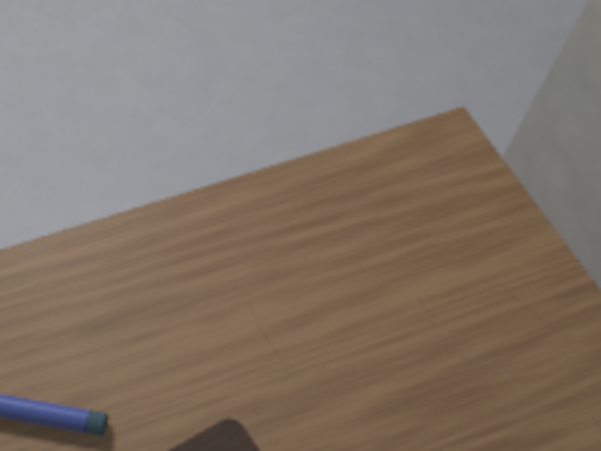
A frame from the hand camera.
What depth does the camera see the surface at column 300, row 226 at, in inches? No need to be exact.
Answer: The surface at column 300, row 226 is at a depth of 25 in.
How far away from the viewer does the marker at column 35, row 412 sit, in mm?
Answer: Looking through the camera, the marker at column 35, row 412 is about 496 mm away.
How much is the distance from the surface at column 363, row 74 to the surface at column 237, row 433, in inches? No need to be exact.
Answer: The vector from the surface at column 363, row 74 to the surface at column 237, row 433 has a length of 57 in.
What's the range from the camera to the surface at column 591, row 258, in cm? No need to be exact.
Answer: The range from the camera to the surface at column 591, row 258 is 78 cm.
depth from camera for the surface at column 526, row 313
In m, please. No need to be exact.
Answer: The distance between the lens and the surface at column 526, row 313 is 0.61 m.
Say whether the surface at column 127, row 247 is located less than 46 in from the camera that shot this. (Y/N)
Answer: Y
